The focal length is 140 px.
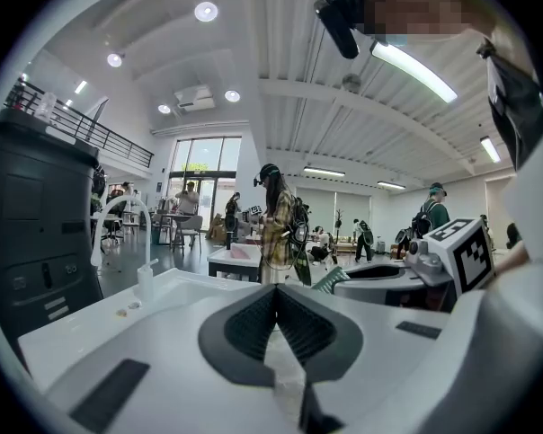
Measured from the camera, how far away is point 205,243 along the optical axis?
3.604 m

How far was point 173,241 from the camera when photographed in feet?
8.610

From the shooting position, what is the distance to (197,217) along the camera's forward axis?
246.3 cm

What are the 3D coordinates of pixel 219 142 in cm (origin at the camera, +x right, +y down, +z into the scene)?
(-209.7, -302.7, 493.0)

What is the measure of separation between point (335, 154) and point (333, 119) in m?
1.355

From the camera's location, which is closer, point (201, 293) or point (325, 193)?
point (201, 293)

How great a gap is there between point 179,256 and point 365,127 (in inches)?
165.12

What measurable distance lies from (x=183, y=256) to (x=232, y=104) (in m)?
5.070

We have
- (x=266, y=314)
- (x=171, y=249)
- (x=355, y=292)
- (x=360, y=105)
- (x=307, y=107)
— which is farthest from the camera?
(x=171, y=249)

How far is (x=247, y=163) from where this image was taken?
448.7 centimetres

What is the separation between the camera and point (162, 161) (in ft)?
15.205

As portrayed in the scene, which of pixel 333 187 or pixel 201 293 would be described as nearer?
pixel 201 293

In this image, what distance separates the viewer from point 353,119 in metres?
1.739

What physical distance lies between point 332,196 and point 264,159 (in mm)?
3027

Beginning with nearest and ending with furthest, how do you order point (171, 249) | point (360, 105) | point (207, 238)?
point (360, 105)
point (171, 249)
point (207, 238)

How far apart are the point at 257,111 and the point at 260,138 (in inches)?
29.18

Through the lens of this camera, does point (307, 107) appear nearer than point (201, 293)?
No

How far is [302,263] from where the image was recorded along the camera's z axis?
1194 mm

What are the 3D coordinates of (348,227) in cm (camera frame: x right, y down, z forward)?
(299.7, 42.1, 487.7)

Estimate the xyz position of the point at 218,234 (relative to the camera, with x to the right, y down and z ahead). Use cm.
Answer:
(-173.5, 55.4, 423.0)

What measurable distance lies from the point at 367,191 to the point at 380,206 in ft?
2.830

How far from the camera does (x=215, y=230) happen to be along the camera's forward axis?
4.292m

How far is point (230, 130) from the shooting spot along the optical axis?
448.1 centimetres
